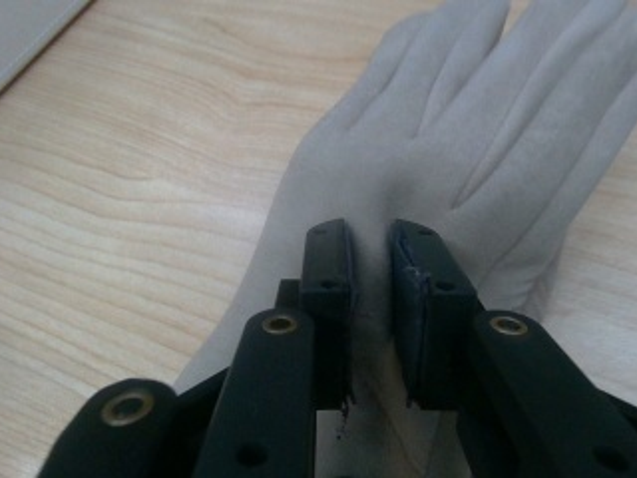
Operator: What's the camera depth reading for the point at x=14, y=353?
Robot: Approximately 14.7 cm
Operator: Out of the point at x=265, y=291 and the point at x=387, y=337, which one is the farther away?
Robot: The point at x=265, y=291
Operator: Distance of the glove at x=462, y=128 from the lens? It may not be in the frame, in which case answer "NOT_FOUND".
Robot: Approximately 12.1 cm
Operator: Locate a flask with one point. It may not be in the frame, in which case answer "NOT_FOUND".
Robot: NOT_FOUND
